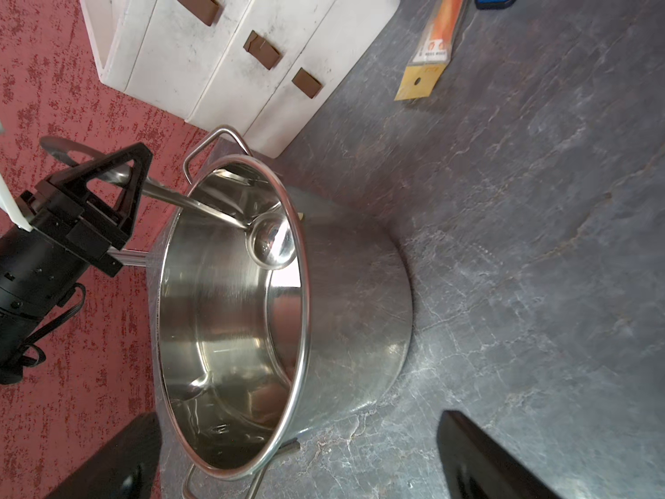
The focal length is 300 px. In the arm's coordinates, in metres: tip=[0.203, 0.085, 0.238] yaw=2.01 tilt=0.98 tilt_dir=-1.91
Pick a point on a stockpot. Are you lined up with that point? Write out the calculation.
Stockpot: at (357, 322)
Where the gripper would land, going straight down: (497, 359)
Gap right in the image ≈ -0.064 m
Gap up in the image ≈ 0.028 m
Image right, in the arm's axes = (cos(yaw), sin(yaw)) = (cos(2.01), sin(2.01)) = (-0.425, 0.905)
Image up, in the arm's axes = (-sin(yaw), cos(yaw)) = (-0.905, -0.425)
Move = gap right * image right + gap up * image up = -0.064 * (-0.425, 0.905) + 0.028 * (-0.905, -0.425) = (0.002, -0.070) m
New position = tip + move = (0.203, 0.085) + (0.002, -0.070) = (0.205, 0.015) m
Distance to move = sqrt(0.002^2 + (-0.070)^2) = 0.070 m
Lined up (within 0.02 m)? 0.070 >= 0.02, so no
